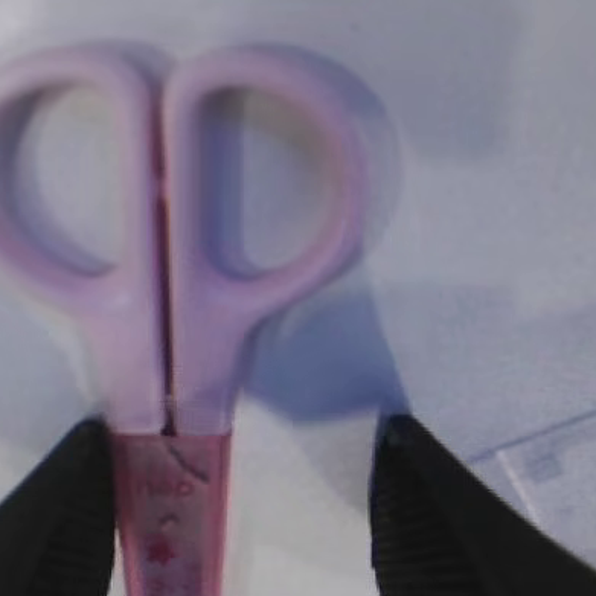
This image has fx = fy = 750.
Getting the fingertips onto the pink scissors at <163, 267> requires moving 1.1 centimetres to the left, 3.2 centimetres up and 0.3 centimetres back.
